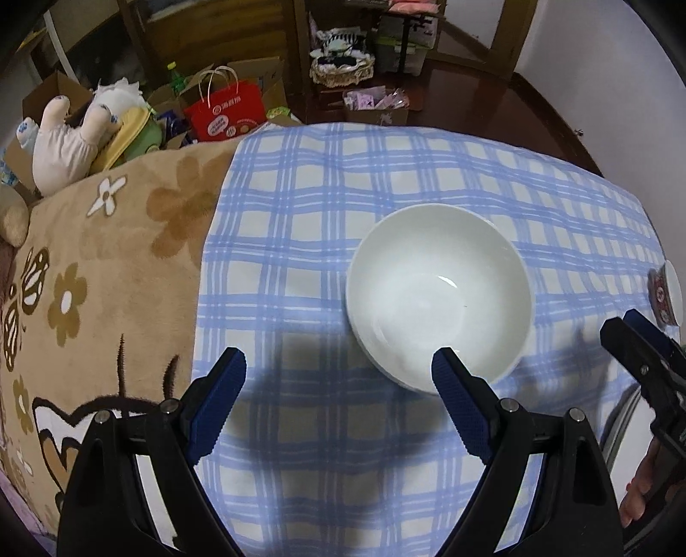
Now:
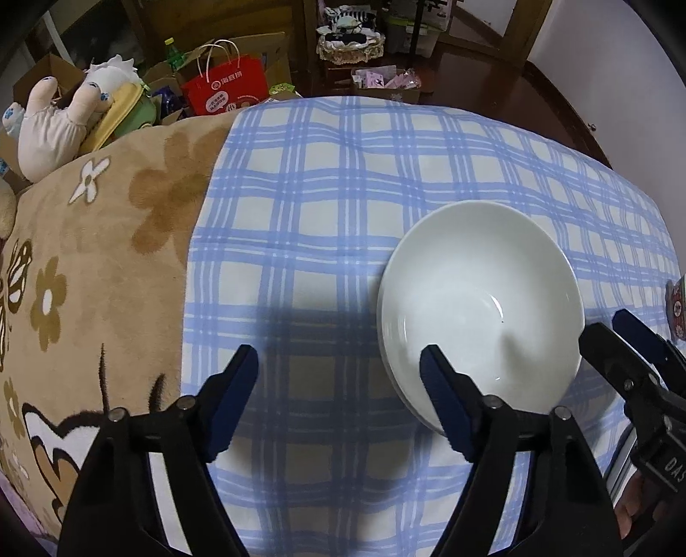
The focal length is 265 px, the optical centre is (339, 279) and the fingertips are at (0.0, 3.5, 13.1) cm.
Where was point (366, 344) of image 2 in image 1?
[345, 324]
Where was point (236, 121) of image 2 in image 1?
[239, 148]
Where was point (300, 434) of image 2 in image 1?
[291, 397]
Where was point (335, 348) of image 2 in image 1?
[320, 327]
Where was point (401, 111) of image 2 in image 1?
[377, 134]
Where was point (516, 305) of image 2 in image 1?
[475, 292]
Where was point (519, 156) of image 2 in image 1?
[482, 165]
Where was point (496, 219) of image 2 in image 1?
[449, 219]
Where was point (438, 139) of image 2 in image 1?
[408, 156]
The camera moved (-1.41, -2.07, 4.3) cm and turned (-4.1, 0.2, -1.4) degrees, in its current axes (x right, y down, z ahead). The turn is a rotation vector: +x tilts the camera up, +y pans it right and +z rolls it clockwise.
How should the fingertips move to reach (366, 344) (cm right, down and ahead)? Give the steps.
Match in image 1: (345, 324)
Lens distortion: small
Corrected for the turn = (345, 324) rotated by (4.1, -0.2, 1.4) degrees = (343, 305)
Shift in y = 305 - 344 = -39 px
Pixels from centre = 305 - 279 = 26 px
Depth = (focal length × move down - pixels from centre × move ahead) / shift = (265 × (-2.07) - 26 × 4.3) / (-39) = (-548.55 - 111.8) / (-39) = -660.35 / (-39) = 16.9 cm
Right of the camera ≈ 1.7 cm
Down from the camera ≈ 4.3 cm
Offset = (right, down, depth) - fingertips = (1.7, 4.3, 16.9) - (0.0, 3.5, 13.1) = (1.7, 0.8, 3.8) cm
Between the fingers? no
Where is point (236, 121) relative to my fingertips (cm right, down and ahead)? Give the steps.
Match in image 1: (239, 148)
Lens distortion: too large to triangulate
Depth by eye ≈ 21.4 cm
Right of the camera ≈ -10.2 cm
Down from the camera ≈ -15.6 cm
Offset = (right, down, depth) - fingertips = (-10.2, -15.6, 21.4) - (0.0, 3.5, 13.1) = (-10.2, -19.1, 8.3) cm
Between the fingers? no
